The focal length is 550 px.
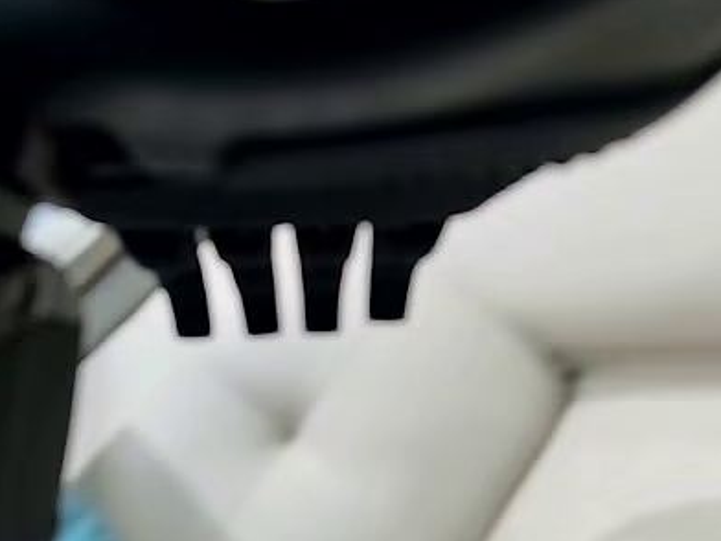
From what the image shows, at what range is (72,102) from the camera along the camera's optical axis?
0.164ft

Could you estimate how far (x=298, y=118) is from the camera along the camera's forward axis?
0.180ft

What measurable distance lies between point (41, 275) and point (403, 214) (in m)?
0.046

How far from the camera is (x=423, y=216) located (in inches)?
3.13

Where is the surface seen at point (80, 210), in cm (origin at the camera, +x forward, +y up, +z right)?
(6.3, 0.7, -3.3)

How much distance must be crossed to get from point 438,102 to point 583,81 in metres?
0.015

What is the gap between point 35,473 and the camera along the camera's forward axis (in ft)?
0.218

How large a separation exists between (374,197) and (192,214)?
0.075ft

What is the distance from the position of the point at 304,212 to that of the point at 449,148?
0.79 inches

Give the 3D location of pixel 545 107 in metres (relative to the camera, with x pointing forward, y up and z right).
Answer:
(0.061, 0.016, 0.019)

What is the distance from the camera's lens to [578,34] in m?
0.054

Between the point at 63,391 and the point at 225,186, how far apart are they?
0.035 metres

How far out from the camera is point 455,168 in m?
0.068

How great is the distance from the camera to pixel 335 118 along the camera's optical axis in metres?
0.056

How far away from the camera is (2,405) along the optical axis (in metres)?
0.059

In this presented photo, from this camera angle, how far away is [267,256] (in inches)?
4.02

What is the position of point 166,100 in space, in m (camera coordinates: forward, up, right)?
(0.051, 0.015, -0.018)
